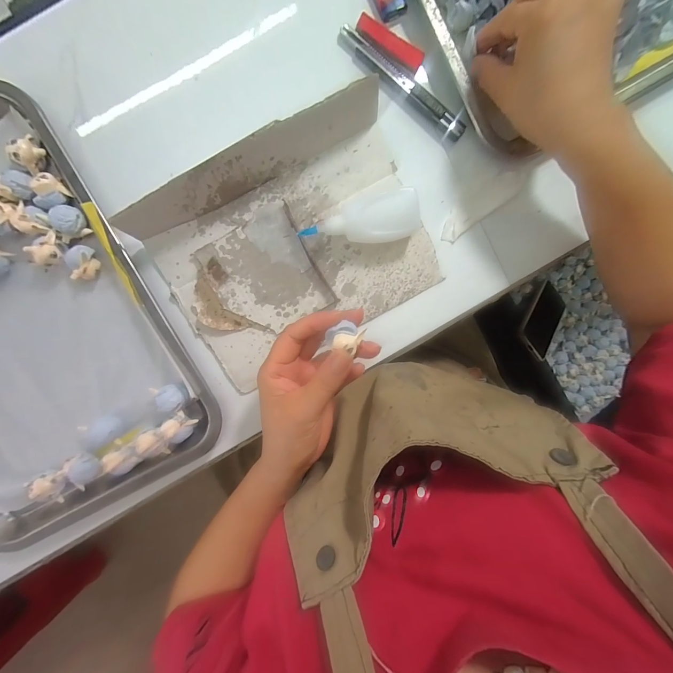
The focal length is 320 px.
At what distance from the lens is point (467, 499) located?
0.205 meters

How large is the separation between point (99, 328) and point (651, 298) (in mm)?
481

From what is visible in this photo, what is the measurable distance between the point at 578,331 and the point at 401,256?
59.4 centimetres

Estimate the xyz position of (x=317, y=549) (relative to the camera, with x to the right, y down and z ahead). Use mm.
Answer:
(-13, 138, 203)

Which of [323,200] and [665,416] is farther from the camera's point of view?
[323,200]

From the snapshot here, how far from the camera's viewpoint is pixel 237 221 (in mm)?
287

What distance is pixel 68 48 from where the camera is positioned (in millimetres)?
263

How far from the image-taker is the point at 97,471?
0.298 metres

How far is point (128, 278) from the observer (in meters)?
0.270

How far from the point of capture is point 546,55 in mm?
211

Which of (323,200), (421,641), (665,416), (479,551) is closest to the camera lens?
(421,641)

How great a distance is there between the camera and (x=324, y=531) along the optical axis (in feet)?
0.686

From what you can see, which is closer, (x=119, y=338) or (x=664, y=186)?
(x=664, y=186)

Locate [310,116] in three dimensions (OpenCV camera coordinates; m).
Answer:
(-0.020, -0.170, 0.244)

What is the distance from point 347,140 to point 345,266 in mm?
111

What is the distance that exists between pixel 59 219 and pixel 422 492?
0.357m

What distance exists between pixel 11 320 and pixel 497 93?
17.83 inches

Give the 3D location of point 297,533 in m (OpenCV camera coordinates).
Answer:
(-0.027, 0.138, 0.220)

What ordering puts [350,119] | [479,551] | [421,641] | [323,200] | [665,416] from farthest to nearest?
[323,200], [350,119], [665,416], [479,551], [421,641]

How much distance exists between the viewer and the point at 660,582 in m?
0.141

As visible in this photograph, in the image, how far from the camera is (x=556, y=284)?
66.3 centimetres

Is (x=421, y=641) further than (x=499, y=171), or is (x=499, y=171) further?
(x=499, y=171)

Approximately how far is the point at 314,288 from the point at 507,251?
0.635ft
